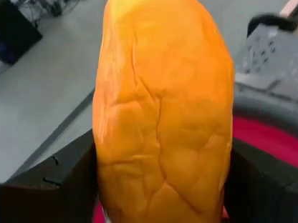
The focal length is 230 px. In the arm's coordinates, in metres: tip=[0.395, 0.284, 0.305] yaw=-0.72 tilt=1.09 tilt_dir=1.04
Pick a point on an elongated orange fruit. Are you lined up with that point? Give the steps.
Elongated orange fruit: at (162, 101)
Going straight down, the gripper lands at: (156, 136)
Offset right in the picture: about 0.013 m
Offset up in the picture: about -0.011 m (measured parallel to the ground, though from here the point appears above the landing spot)
Picture right, in the arm's axes = (cos(yaw), sin(yaw)) = (cos(-0.72), sin(-0.72)) = (0.752, -0.659)
Picture up, in the arm's axes = (-sin(yaw), cos(yaw)) = (0.659, 0.752)
Move = offset right * picture right + offset up * picture up = 0.013 * (0.752, -0.659) + (-0.011) * (0.659, 0.752) = (0.003, -0.017) m
New position = tip + move = (0.395, 0.284) + (0.003, -0.017) = (0.398, 0.267) m
Distance to move = sqrt(0.003^2 + (-0.017)^2) = 0.017 m
Lined up (within 0.02 m)? 0.017 < 0.02, so yes
